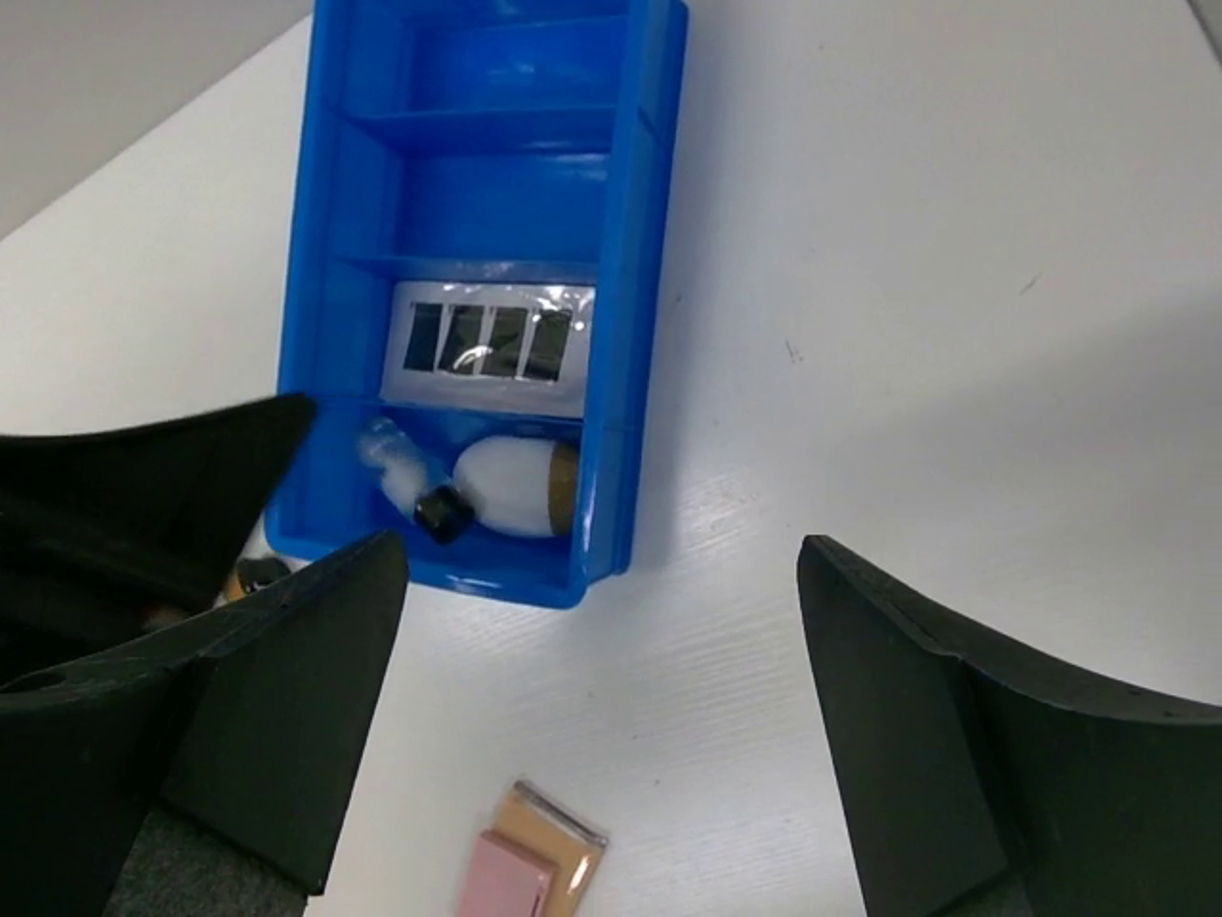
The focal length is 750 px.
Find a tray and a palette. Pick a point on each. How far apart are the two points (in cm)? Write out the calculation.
Tray: at (602, 554), depth ≈ 39.5 cm
Palette: at (487, 339), depth ≈ 46.7 cm
Difference in the image plane ≈ 14.5 cm
Depth difference = 46.7 - 39.5 = 7.2 cm
Distance = √(difference in the image plane² + depth difference²) = √(14.5² + 7.2²) = 16.2 cm
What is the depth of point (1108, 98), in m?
0.369
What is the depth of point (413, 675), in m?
0.490
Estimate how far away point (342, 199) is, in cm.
44.2
